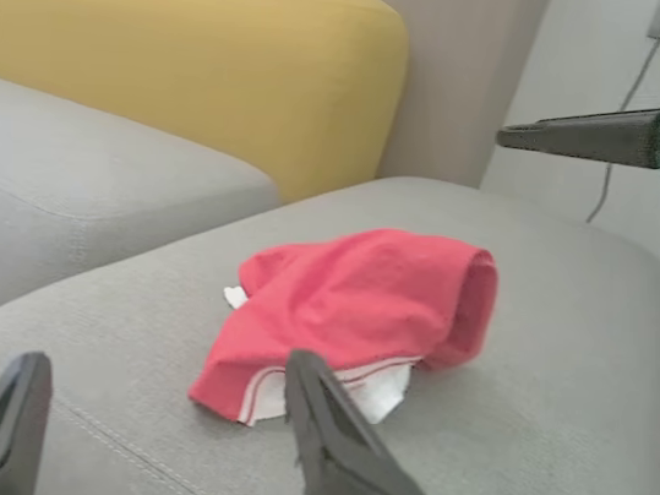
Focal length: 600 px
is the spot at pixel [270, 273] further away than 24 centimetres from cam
Yes.
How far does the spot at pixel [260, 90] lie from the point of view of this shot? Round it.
122 centimetres.
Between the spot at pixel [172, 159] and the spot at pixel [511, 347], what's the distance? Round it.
67 centimetres.
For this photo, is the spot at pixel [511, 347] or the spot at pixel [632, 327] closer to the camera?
The spot at pixel [511, 347].
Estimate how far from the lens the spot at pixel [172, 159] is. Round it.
105 centimetres.
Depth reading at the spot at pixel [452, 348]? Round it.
48 centimetres.
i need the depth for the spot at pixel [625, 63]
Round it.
142 centimetres.
